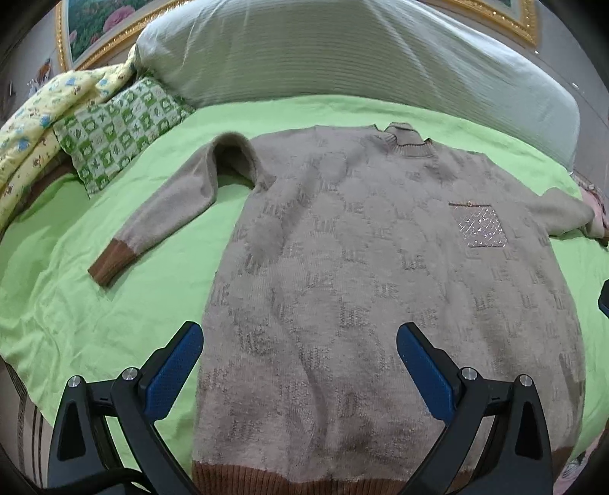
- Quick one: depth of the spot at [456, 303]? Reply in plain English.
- The distance between the camera and the spot at [456, 303] comes out to 18.9 centimetres.
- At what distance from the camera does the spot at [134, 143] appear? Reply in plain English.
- From the viewpoint of this photo, the spot at [134, 143] is 45.6 centimetres away.
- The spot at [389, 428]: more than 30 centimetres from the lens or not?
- no
